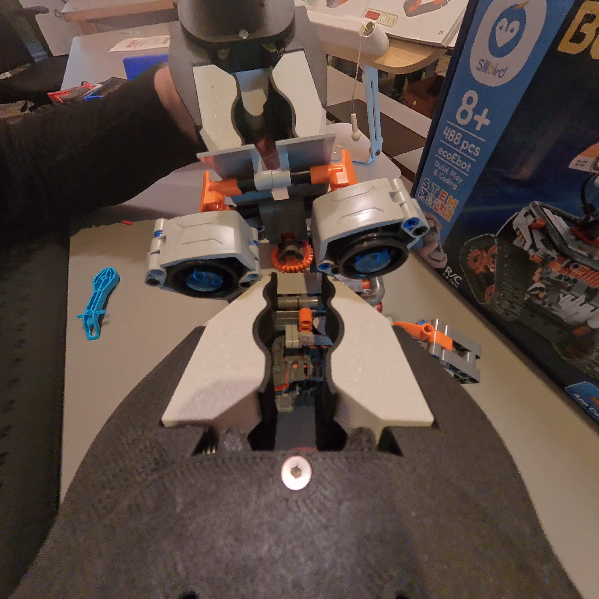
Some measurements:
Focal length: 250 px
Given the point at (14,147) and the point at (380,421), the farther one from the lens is the point at (14,147).
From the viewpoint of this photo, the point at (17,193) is 305 mm away.
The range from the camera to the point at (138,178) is 320 mm.
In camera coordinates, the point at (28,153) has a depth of 293 mm.
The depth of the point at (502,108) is 173 mm.
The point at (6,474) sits 187 mm from the camera.
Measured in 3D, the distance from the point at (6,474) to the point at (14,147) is 341 mm.
